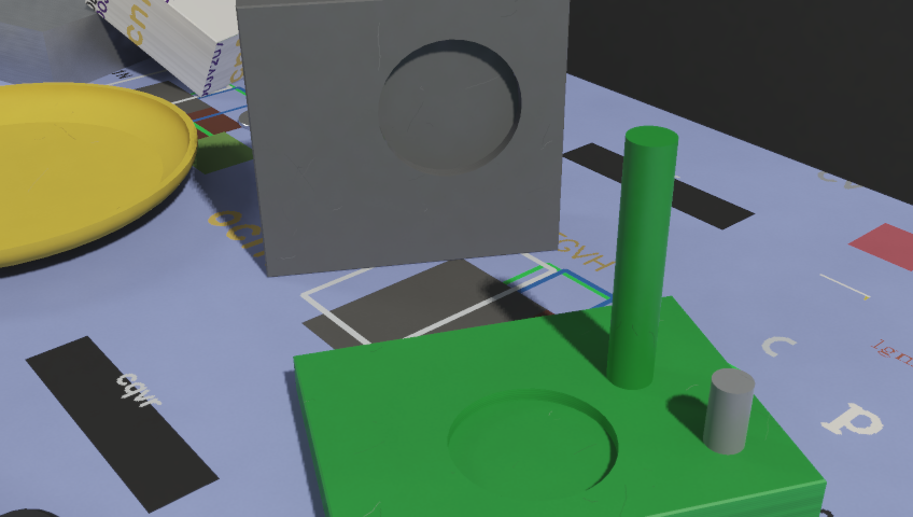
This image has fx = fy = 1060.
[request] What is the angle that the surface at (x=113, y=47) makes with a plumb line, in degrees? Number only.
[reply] 0
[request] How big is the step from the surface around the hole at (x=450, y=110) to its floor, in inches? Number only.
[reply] 0.2
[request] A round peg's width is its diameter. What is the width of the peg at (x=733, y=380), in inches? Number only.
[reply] 0.4
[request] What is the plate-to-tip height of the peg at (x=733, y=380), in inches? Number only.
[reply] 0.7
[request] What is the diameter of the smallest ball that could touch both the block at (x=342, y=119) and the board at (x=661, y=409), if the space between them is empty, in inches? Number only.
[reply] 2.1
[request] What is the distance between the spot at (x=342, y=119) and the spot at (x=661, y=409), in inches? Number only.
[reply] 5.1
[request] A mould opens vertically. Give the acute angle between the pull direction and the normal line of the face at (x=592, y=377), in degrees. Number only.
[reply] 0
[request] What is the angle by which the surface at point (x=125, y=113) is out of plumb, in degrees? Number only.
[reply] 52
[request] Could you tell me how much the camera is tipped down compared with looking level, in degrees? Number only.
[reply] 30
